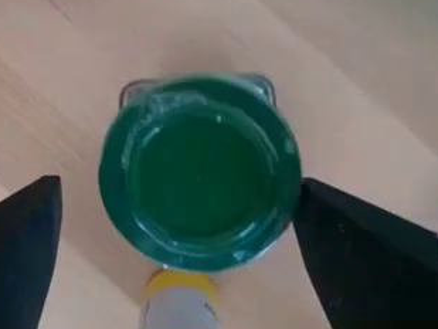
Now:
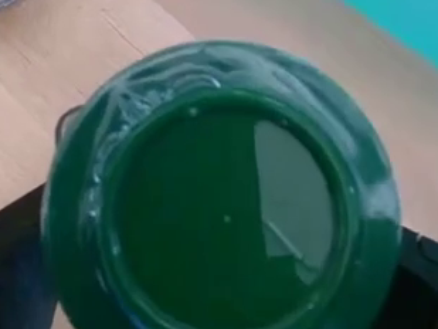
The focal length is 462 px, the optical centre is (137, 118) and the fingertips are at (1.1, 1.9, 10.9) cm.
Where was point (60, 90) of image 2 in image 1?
[118, 27]
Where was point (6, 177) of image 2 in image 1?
[86, 102]
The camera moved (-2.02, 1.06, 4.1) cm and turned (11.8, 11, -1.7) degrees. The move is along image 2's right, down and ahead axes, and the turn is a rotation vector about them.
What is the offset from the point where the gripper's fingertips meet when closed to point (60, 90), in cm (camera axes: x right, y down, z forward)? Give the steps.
Same point in image 1: (118, 27)
Lens distortion: small
Corrected for the turn = (118, 27) rotated by (-11.8, -11, 1.7) degrees = (30, 121)
Disparity in y = 121 - 90 = 31 px
Pixels from centre = 121 - 118 = 3 px
Depth = (focal length * move down - pixels from centre * move ahead) / disparity = (462 * 1.06 - 3 * 4.1) / 31 = (489.72 - 12.3) / 31 = 477.42 / 31 = 15.4 cm
Right of the camera = (x - centre x) * depth / focal length = (60 - 137) * 15.4 / 462 = -2.6 cm
Down from the camera = (y - centre y) * depth / focal length = (90 - 118) * 15.4 / 462 = -0.9 cm
Offset = (right, down, depth) - fingertips = (-2.6, -0.9, 15.4) - (1.1, 1.9, 10.9) = (-3.7, -2.8, 4.5) cm
Would closing now pinch that exact spot? no
